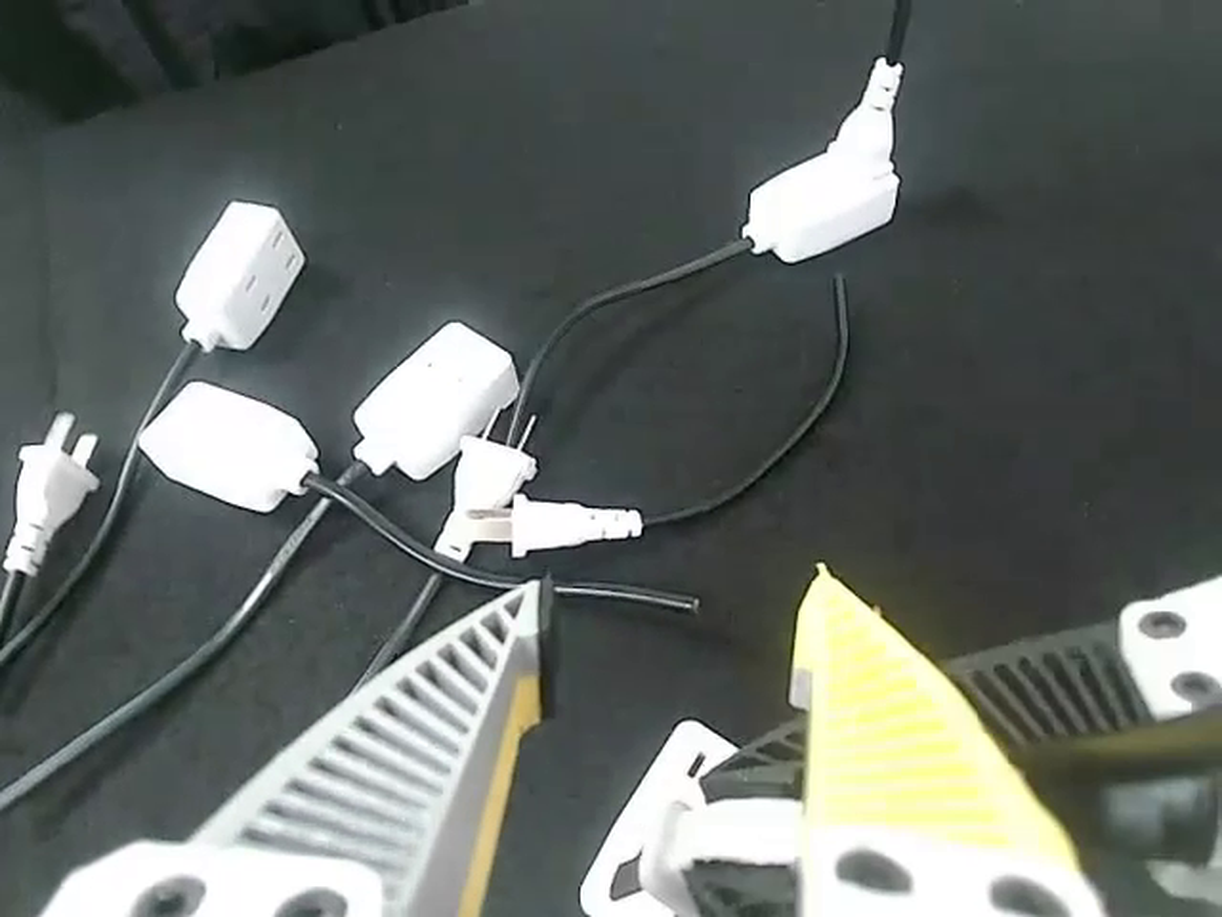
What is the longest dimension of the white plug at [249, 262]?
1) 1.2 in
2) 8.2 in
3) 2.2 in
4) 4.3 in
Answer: 3
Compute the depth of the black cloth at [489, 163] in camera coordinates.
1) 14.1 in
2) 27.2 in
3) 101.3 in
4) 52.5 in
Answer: 1
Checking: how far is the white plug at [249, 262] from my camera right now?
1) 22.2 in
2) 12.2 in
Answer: 2
